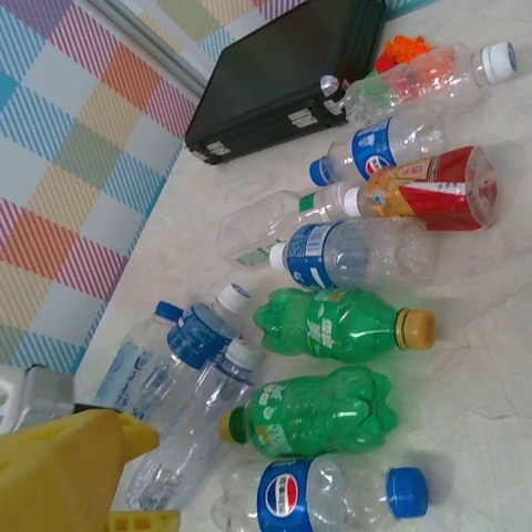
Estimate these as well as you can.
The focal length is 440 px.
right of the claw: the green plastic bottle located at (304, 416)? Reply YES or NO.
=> NO.
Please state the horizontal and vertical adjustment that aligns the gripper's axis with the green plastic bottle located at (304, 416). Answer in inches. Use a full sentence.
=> Aligning the claw with the green plastic bottle located at (304, 416) in gripper coordinates takes 0.9in left and 6.5in down.
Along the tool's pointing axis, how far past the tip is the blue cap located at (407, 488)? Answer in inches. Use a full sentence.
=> Ignoring sideways offset, the blue cap located at (407, 488) is ahead of the fingertips along the gripper's axis by 4.6in.
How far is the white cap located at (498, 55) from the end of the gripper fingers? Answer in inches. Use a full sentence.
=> Distance from the claw tips to the white cap located at (498, 55) is estimated at 14.9in.
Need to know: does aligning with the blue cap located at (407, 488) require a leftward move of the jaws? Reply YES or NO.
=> NO.
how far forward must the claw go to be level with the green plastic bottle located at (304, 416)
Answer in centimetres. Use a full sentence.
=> Ignoring sideways offset, the green plastic bottle located at (304, 416) is ahead of the fingertips along the gripper's axis by 16.8cm.
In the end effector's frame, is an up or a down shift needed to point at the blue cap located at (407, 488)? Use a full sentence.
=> For pointing at the blue cap located at (407, 488), the required vertical shift in the gripper's frame is down.
